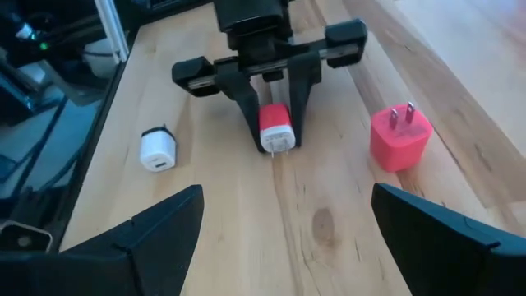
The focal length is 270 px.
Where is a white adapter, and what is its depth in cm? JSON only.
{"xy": [158, 139], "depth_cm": 26.4}
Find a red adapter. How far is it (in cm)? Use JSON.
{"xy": [400, 135], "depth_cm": 18.7}
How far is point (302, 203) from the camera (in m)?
0.217
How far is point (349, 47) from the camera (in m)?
0.238
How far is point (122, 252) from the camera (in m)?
0.057
